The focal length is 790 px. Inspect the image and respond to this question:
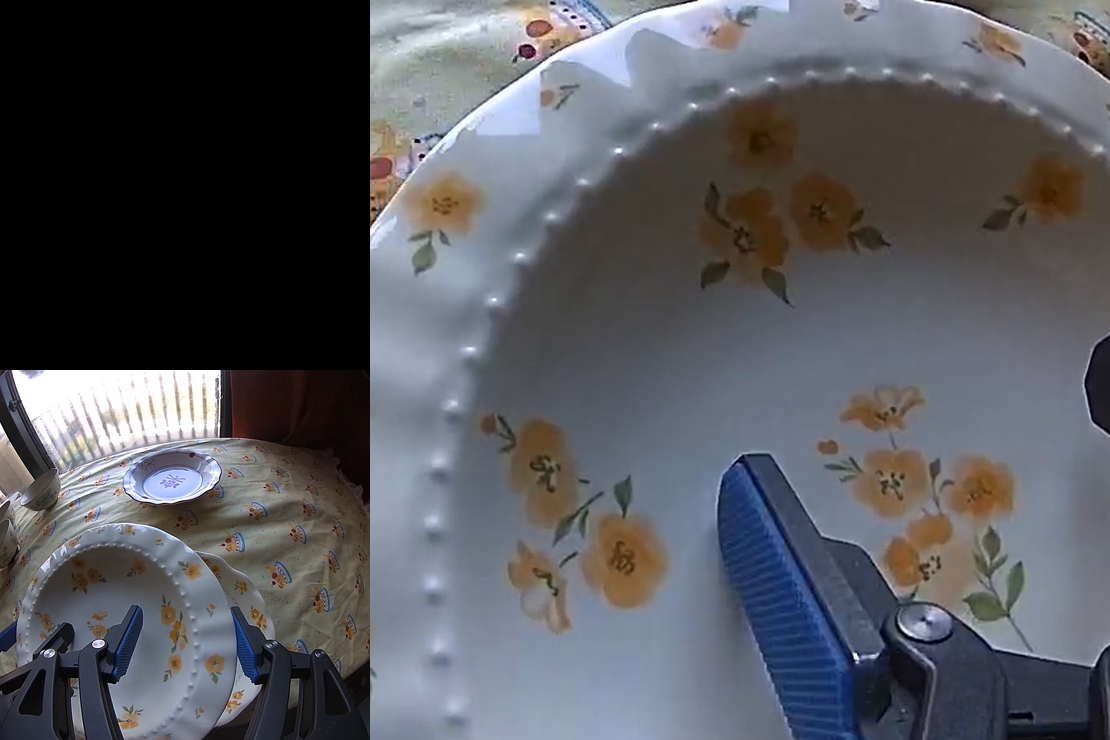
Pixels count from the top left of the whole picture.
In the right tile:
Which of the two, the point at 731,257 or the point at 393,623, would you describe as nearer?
the point at 393,623

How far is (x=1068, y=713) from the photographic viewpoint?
3.08 inches

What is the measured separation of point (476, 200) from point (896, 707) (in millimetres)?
85

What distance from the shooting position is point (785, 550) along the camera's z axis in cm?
9.9

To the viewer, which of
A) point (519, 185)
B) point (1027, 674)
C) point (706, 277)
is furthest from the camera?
point (706, 277)

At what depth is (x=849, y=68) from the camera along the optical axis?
0.130 metres

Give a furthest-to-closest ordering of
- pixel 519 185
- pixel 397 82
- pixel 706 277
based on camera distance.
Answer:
pixel 397 82 > pixel 706 277 > pixel 519 185

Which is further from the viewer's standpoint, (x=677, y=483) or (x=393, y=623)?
(x=677, y=483)

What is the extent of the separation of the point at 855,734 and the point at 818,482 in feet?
0.200

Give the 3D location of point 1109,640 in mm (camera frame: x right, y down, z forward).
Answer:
(74, 52, 134)

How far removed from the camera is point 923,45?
5.38 inches

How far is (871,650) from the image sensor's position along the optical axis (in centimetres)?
8.0

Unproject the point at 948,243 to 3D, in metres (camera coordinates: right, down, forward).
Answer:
(0.041, -0.023, 0.147)

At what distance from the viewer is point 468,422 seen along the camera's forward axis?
3.82 inches

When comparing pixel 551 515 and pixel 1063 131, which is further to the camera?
pixel 1063 131

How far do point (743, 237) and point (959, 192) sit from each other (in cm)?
4.5

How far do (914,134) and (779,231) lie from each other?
0.104ft

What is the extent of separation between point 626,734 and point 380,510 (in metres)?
0.049

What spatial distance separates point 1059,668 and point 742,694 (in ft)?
0.168

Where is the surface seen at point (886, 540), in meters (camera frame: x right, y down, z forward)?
(0.026, 0.029, 0.133)

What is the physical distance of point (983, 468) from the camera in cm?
14.1

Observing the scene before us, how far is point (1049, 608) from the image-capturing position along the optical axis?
0.445ft

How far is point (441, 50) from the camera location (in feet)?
0.716
